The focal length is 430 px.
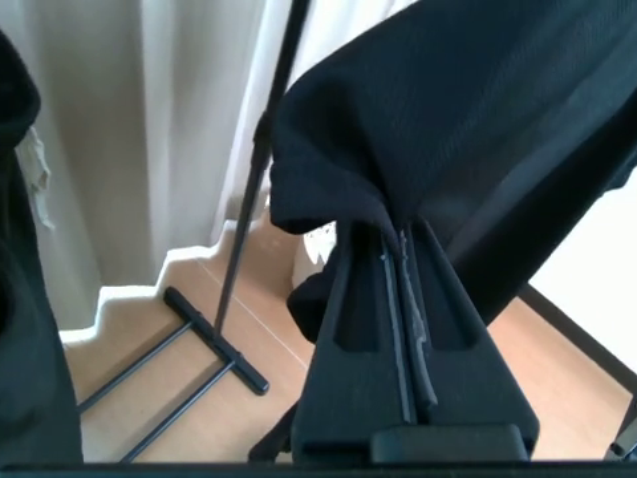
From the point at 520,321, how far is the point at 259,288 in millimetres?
987

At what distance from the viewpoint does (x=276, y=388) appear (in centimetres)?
119.6

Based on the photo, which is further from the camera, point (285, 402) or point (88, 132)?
point (285, 402)

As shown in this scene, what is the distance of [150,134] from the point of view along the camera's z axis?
2.560 feet

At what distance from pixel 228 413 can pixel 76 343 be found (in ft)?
1.403

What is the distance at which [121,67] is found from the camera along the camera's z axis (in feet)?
2.094

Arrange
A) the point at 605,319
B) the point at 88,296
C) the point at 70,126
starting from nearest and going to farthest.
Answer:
the point at 70,126 → the point at 88,296 → the point at 605,319

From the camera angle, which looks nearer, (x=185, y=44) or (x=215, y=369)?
(x=185, y=44)

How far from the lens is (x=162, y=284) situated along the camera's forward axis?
1.277 metres

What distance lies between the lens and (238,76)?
0.845m

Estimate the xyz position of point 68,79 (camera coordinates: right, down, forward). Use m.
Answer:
(-0.353, -0.227, 0.634)

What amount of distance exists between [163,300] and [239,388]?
1.094 feet

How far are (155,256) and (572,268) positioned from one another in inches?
53.15

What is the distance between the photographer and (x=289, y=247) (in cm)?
148.9

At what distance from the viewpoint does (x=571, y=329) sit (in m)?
1.549

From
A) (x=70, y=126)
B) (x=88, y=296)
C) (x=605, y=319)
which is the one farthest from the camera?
(x=605, y=319)

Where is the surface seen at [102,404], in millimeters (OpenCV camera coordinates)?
(-518, 400, 1073)

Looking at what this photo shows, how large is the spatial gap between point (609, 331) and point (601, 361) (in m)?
0.145

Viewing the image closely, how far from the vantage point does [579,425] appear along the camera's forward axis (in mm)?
1379

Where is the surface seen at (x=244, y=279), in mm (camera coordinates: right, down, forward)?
(-229, 127, 1372)

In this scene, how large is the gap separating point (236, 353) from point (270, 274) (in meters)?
0.298

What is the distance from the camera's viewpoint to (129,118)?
72.0cm

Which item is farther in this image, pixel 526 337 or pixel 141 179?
pixel 526 337
